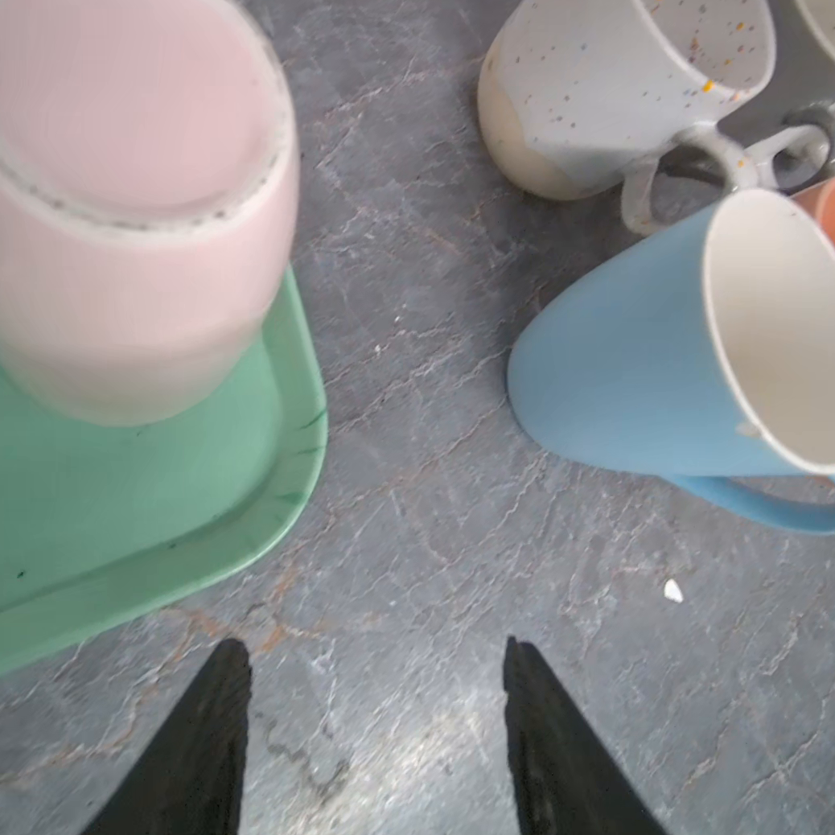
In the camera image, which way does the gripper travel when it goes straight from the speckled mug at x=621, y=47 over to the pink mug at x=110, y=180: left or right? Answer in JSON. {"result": "left"}
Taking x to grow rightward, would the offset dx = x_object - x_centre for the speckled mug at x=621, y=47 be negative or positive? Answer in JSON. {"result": "positive"}
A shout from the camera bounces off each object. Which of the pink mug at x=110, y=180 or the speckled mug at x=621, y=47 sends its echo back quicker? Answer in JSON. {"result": "the pink mug"}
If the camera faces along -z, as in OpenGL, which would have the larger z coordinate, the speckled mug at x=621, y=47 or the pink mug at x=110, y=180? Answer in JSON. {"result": "the pink mug"}
